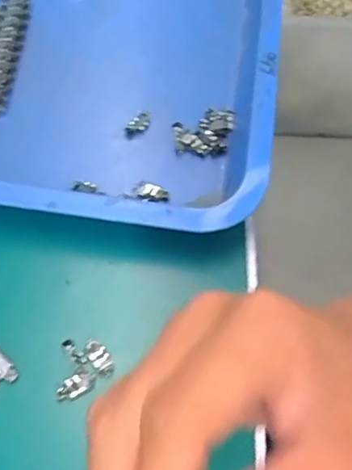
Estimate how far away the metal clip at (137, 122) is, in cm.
40.7
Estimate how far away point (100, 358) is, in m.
0.339
